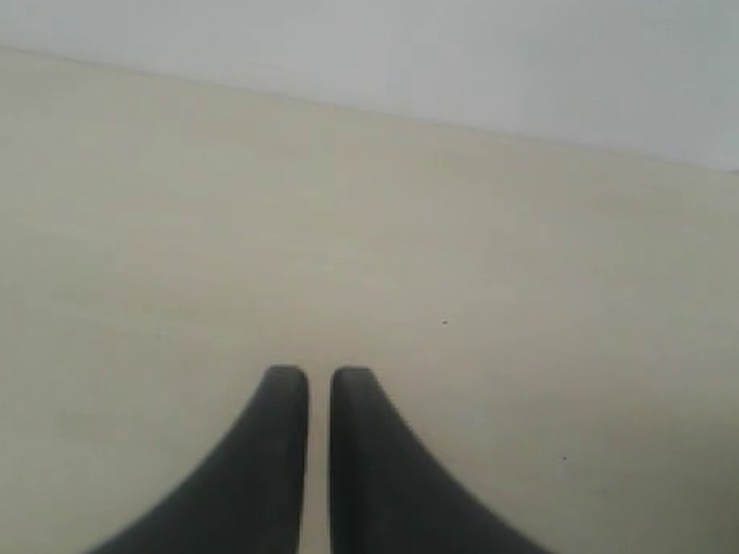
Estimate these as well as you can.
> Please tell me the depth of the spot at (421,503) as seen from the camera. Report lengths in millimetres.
84mm
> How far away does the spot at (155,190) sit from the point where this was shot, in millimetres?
490mm
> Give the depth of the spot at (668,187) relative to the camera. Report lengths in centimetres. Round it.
63cm
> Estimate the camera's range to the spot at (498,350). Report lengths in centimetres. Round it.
43cm
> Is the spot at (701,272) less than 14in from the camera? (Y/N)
N
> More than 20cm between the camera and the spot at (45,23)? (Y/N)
Y
